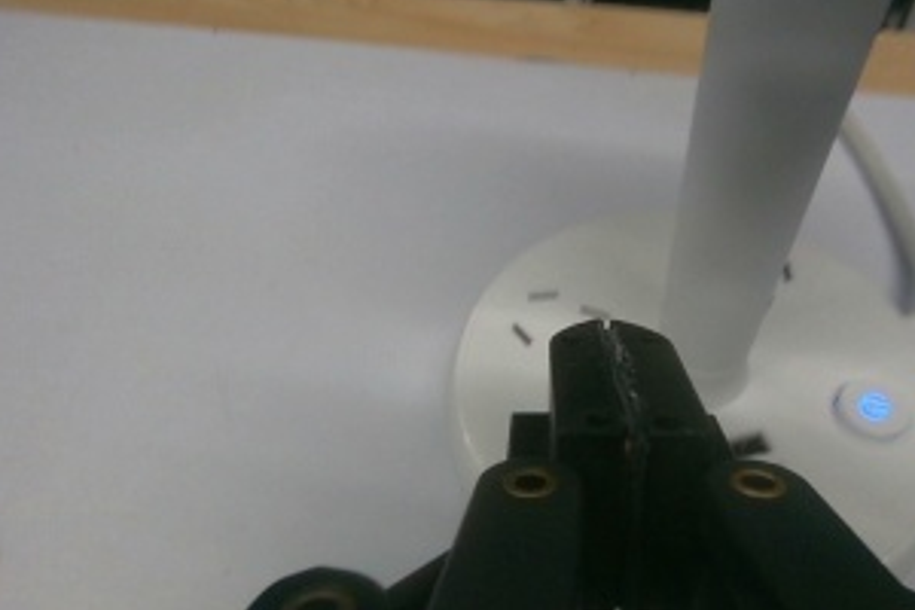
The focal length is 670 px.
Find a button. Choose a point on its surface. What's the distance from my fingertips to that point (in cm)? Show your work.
Where the fingertips would meet: pixel (591, 382), depth ≈ 11.2 cm
Button: pixel (873, 413), depth ≈ 14.9 cm
Ahead = object depth - fingertip depth = 14.9 - 11.2 = 3.7 cm
Right of the fingertips ≈ 6.7 cm
Down from the fingertips ≈ 0.9 cm
Distance = √(ahead² + right² + down²) = √(3.7² + 6.7² + 0.9²) = 7.7 cm
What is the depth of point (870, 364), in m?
0.160
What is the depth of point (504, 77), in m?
0.292
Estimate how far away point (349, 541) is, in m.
0.164
